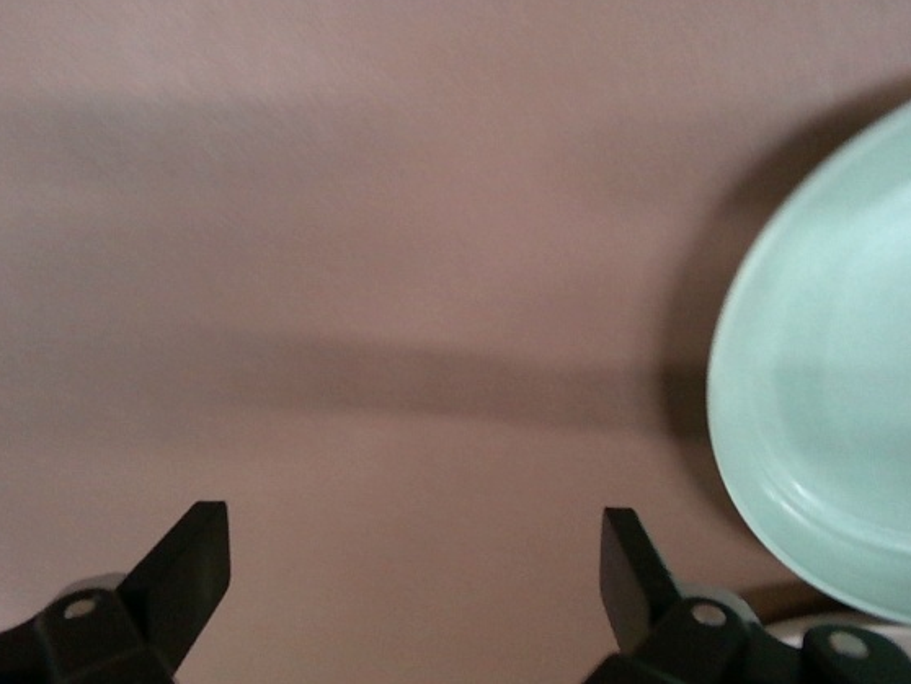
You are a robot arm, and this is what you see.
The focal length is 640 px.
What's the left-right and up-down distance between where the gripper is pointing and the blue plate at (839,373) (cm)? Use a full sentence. Pointing the fingers straight at the blue plate calls for a shift of 14.5 centimetres right and 3.1 centimetres up.
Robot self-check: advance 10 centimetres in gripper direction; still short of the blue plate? No
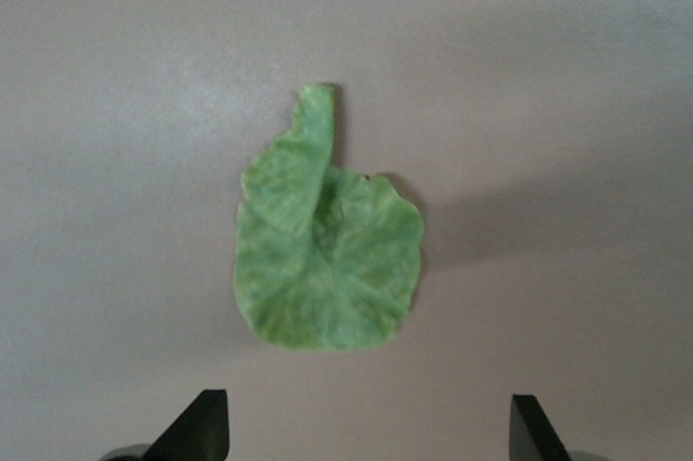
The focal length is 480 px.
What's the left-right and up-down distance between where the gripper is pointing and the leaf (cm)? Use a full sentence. Pointing the fingers straight at the leaf calls for a shift of 2.9 centimetres left and 5.1 centimetres up.
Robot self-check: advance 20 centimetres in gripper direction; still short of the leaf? No
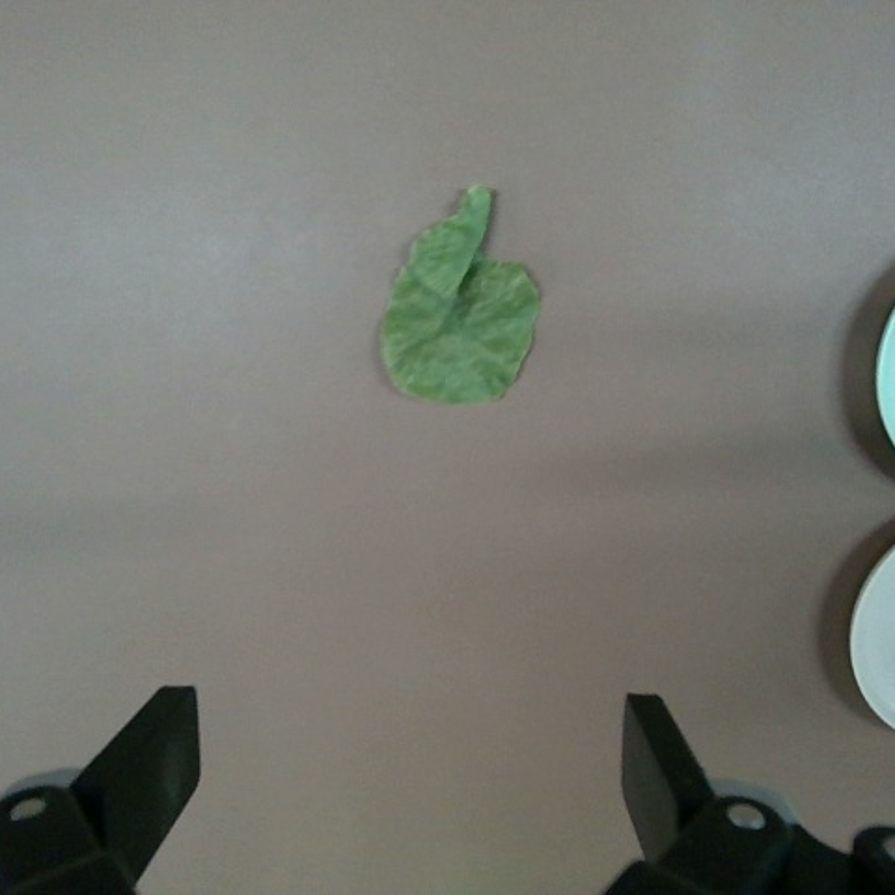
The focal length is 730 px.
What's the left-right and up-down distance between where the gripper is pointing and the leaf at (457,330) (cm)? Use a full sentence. Pointing the fingers straight at the leaf at (457,330) calls for a shift of 1.0 centimetres right and 11.9 centimetres up.
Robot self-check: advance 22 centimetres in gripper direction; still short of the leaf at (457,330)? Yes
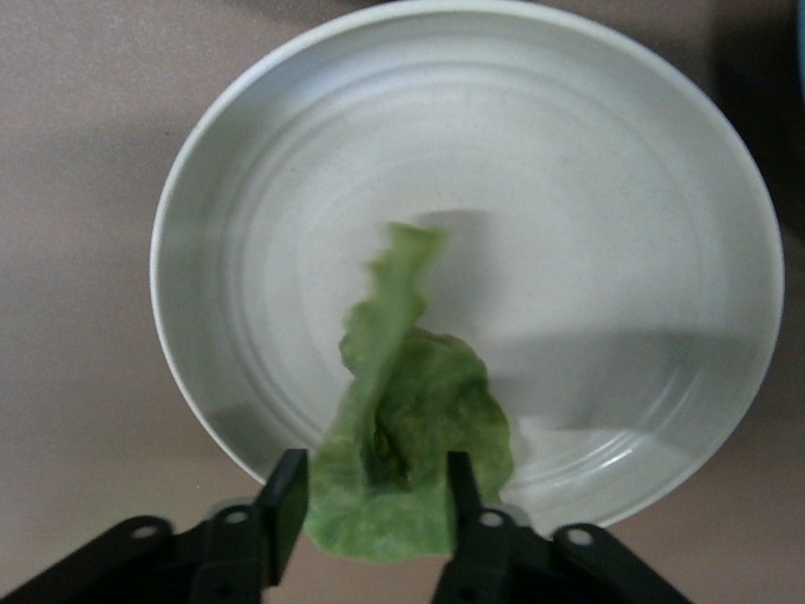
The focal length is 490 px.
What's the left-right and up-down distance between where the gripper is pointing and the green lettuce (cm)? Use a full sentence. Pointing the fingers straight at the green lettuce calls for a shift of 1.4 centimetres right and 3.2 centimetres up.
